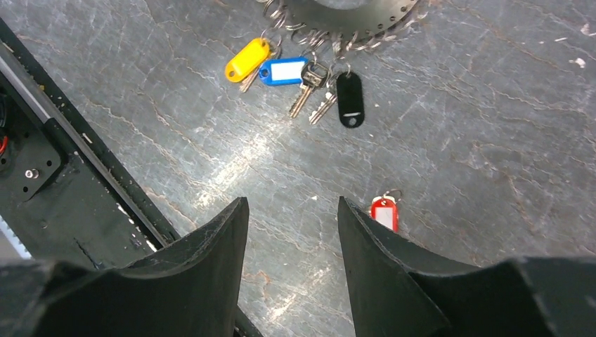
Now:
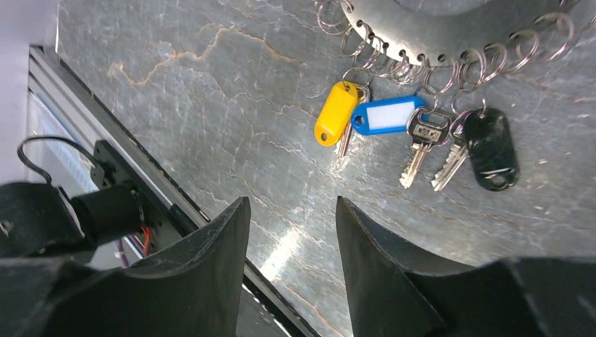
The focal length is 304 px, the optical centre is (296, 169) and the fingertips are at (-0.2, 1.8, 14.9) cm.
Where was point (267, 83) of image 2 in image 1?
[198, 18]
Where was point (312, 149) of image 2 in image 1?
[223, 79]
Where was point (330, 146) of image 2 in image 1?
[235, 82]
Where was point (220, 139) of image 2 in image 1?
[135, 57]
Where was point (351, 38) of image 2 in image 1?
[270, 8]
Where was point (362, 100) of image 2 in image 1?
[271, 56]
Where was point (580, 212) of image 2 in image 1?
[391, 139]
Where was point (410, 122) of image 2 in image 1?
[302, 69]
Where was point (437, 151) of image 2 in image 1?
[317, 92]
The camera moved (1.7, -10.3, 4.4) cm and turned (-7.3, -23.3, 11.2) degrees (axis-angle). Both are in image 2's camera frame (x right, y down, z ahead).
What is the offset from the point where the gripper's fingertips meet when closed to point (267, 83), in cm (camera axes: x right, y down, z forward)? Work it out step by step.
Match in image 1: (198, 18)
Lens distortion: small
With the camera's turn undone = (198, 18) rotated by (7.3, 23.3, -11.2) degrees = (291, -11)
Disparity in y = -11 - 83 = -94 px
Pixels from centre = -11 - 169 = -180 px
Depth = (focal length × move down - pixels from centre × move ahead) / disparity = (304 × (-10.3) - (-180) × 4.4) / (-94) = (-3131.2 - (-792)) / (-94) = -2339.2 / (-94) = 24.9 cm
Right of the camera = (x - centre x) × depth / focal length = (267 - 296) × 24.9 / 304 = -2.4 cm
Down from the camera = (y - centre y) × depth / focal length = (83 - 169) × 24.9 / 304 = -7.0 cm
Offset = (right, down, depth) - fingertips = (-2.4, -7.0, 24.9) - (-0.2, 1.8, 14.9) = (-2.2, -8.8, 10.0) cm
Would the fingertips close on that exact spot? no
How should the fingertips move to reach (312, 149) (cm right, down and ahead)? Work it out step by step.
Match in image 1: (223, 79)
Lens distortion: small
With the camera's turn undone = (223, 79) rotated by (7.3, 23.3, -11.2) degrees = (327, 42)
Disparity in y = 42 - 149 = -107 px
Pixels from centre = 42 - 169 = -127 px
Depth = (focal length × move down - pixels from centre × move ahead) / disparity = (304 × (-10.3) - (-127) × 4.4) / (-107) = (-3131.2 - (-558.8)) / (-107) = -2572.4 / (-107) = 24.0 cm
Right of the camera = (x - centre x) × depth / focal length = (312 - 296) × 24.0 / 304 = 1.3 cm
Down from the camera = (y - centre y) × depth / focal length = (149 - 169) × 24.0 / 304 = -1.6 cm
Offset = (right, down, depth) - fingertips = (1.3, -1.6, 24.0) - (-0.2, 1.8, 14.9) = (1.5, -3.4, 9.1) cm
Would the fingertips close on that exact spot? no
